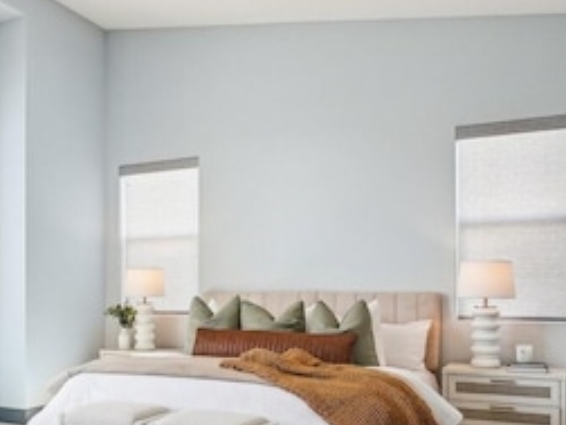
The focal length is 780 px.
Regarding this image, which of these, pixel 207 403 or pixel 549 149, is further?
pixel 549 149

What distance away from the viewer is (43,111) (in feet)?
20.7

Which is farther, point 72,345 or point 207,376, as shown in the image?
point 72,345

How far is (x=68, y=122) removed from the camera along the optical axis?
6.61 metres

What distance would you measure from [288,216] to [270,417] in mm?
2721

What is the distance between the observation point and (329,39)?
659 centimetres

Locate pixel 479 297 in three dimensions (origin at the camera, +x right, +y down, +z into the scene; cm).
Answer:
(129, 60, 561)

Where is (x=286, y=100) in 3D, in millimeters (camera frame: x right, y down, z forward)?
(-7, -895, 6635)

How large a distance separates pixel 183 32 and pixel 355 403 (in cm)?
413

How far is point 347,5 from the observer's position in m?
6.22

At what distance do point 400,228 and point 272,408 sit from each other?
2.55 m

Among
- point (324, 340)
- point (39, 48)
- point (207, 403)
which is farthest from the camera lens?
point (39, 48)

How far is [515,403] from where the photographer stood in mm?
5404

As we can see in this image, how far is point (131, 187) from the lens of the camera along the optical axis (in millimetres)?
7042

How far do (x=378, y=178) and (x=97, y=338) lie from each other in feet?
9.06

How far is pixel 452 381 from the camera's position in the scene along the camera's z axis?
18.4 feet

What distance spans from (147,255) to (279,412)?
3.22 m

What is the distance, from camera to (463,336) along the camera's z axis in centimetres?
599

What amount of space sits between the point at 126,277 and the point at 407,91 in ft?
8.70

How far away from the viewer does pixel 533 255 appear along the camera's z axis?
19.5 ft

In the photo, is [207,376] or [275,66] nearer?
[207,376]

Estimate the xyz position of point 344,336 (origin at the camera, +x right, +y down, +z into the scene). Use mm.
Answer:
(388, 816, 5232)

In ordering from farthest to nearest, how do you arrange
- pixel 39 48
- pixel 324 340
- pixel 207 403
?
pixel 39 48 → pixel 324 340 → pixel 207 403
